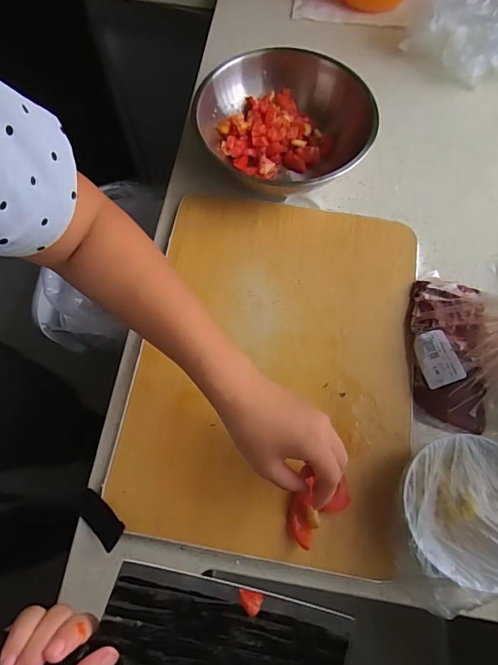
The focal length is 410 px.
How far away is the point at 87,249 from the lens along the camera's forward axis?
1.021ft

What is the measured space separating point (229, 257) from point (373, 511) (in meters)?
0.314

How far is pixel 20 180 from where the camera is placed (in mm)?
233

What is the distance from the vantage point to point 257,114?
547 mm

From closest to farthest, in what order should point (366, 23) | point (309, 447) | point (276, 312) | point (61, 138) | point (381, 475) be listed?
point (61, 138)
point (309, 447)
point (381, 475)
point (276, 312)
point (366, 23)

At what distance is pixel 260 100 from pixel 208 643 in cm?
60.8

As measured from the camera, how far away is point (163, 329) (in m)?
0.332

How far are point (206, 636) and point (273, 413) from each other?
157 millimetres

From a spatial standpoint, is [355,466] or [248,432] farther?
[355,466]

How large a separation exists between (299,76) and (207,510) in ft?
1.761

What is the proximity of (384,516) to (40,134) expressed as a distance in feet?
1.420

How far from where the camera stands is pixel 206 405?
0.433 meters

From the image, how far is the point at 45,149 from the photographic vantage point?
0.251 meters

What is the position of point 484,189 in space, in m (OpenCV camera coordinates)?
(0.316, -0.193, 0.566)

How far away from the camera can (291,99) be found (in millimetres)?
569

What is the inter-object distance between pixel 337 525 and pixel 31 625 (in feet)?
0.894

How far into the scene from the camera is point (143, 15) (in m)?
0.779

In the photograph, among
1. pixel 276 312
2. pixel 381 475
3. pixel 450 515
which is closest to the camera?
pixel 450 515

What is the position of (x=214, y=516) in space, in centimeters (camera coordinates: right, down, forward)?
(-3.4, 17.9, 40.7)

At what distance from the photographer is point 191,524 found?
40.3 cm

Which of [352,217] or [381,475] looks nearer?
[381,475]

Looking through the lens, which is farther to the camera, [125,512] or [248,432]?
[125,512]

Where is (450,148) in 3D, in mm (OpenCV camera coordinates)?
(289, -265, 603)
